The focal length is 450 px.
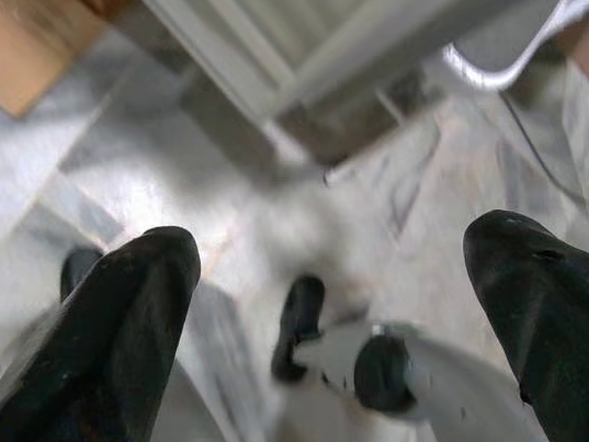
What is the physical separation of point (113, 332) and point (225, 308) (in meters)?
0.679

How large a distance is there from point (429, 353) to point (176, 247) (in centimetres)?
36.6

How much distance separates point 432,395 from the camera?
371 mm

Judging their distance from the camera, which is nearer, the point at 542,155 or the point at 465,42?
the point at 465,42

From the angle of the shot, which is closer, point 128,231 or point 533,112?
point 128,231

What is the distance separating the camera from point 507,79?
0.461 metres

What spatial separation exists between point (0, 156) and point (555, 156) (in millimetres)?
1091

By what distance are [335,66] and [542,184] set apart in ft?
2.786

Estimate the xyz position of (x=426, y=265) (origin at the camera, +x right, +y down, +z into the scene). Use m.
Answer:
(0.258, 0.089, 0.873)

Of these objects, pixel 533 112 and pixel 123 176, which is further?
pixel 533 112

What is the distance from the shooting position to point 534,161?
39.12 inches

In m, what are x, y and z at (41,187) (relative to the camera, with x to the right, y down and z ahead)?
(-0.360, -0.048, 0.637)

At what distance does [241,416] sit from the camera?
2.382ft

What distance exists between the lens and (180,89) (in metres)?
0.705

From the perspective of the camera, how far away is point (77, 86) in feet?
2.150

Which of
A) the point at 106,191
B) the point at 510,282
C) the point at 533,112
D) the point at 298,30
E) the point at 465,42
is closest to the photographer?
the point at 510,282

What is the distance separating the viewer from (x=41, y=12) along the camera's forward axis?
2.098 feet

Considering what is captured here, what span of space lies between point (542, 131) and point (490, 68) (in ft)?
2.171

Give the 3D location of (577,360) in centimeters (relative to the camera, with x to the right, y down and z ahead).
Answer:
(4.3, 2.1, 6.6)

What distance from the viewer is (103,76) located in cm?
66.7

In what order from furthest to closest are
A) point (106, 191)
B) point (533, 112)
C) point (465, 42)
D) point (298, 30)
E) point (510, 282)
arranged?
point (533, 112) → point (106, 191) → point (465, 42) → point (298, 30) → point (510, 282)

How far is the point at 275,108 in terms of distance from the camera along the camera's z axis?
44.9cm

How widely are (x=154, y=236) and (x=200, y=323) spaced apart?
2.132ft
